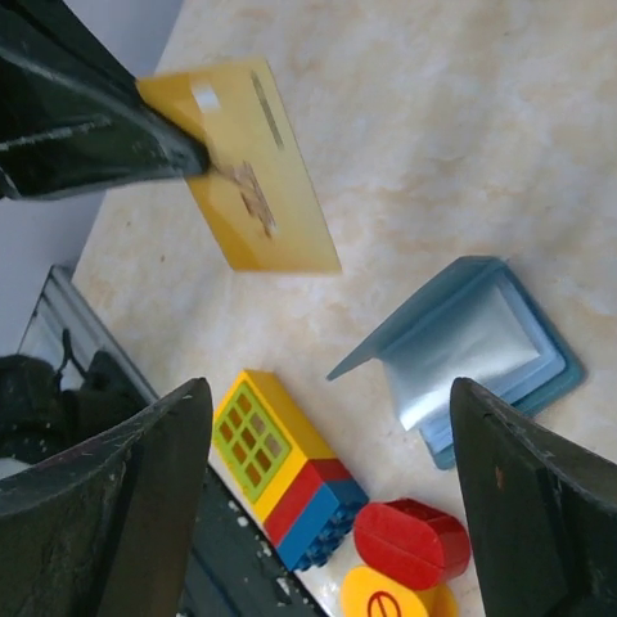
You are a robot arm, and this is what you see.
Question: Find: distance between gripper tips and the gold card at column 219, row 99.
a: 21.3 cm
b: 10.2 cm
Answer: b

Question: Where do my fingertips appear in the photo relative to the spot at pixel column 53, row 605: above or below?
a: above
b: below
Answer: a

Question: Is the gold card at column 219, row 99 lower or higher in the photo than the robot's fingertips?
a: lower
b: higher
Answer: b

